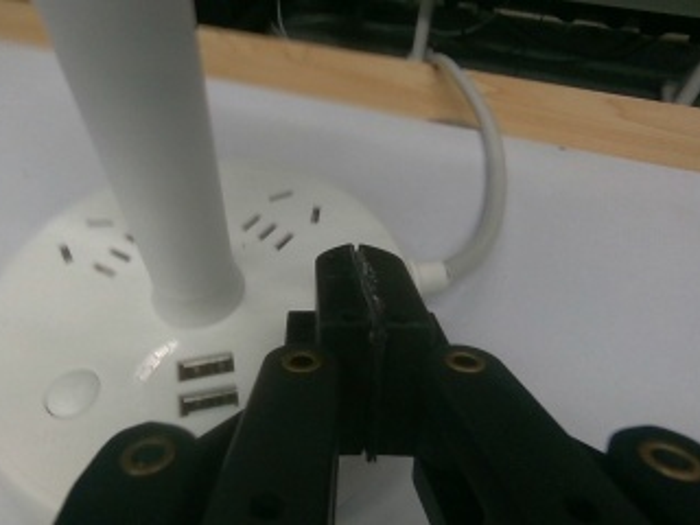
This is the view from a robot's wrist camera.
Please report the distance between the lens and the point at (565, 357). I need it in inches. about 6.0 inches
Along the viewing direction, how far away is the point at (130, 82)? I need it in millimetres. about 71 millimetres
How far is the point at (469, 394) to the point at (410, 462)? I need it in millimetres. about 53 millimetres
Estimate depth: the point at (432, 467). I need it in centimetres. about 7.4 centimetres
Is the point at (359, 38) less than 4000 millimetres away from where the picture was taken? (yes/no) yes
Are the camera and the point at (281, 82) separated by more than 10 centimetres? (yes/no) yes
